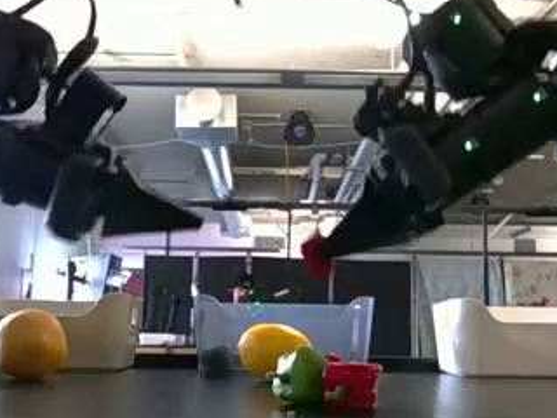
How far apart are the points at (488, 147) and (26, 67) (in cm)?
35.1
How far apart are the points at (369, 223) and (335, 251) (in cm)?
3.5
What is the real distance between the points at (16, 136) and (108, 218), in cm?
8.9
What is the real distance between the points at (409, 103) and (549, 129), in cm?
10.4
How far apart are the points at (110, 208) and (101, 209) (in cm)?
0.7
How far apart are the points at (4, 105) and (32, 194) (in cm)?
7.4
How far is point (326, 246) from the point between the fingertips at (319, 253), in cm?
1.3
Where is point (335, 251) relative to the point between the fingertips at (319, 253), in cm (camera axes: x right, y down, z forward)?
1.1, -0.1, -1.4
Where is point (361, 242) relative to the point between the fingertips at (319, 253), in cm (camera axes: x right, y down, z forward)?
3.0, -0.7, -2.3
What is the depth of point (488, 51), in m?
0.42
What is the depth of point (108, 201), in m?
0.42
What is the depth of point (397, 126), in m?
0.36
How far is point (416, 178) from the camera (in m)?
0.36
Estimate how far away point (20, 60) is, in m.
0.43
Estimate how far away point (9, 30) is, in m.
0.42
